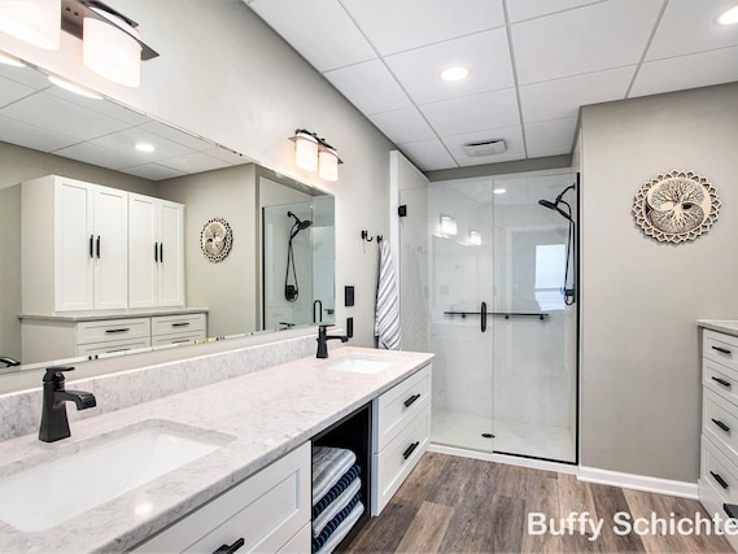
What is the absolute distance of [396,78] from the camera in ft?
7.47

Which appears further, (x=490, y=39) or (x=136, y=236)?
(x=490, y=39)

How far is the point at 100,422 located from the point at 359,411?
0.79 meters

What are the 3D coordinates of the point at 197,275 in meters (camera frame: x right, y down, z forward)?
(-0.64, -0.01, 1.46)

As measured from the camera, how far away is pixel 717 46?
2.00 meters

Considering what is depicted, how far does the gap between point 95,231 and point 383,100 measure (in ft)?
6.35

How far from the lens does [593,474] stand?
2.59 m

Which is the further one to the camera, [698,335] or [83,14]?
[698,335]

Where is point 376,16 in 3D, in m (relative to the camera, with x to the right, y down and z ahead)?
(0.03, -1.14, 1.75)

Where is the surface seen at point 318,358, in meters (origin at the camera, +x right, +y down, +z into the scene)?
(-0.26, 0.42, 2.05)

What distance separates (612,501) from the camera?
2.34m

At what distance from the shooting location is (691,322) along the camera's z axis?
243cm

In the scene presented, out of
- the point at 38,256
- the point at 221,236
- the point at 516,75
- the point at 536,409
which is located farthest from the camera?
the point at 536,409

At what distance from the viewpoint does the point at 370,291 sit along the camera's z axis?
9.43 ft

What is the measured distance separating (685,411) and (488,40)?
2389mm

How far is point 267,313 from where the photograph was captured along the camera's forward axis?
1.83m

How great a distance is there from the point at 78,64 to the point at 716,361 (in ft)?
10.1

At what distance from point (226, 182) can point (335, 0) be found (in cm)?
89

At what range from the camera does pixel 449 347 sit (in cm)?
374

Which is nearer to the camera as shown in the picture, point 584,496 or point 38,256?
point 38,256

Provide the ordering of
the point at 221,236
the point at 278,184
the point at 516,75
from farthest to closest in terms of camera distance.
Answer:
1. the point at 516,75
2. the point at 278,184
3. the point at 221,236

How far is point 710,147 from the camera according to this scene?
241 cm

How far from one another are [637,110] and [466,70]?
3.93 feet
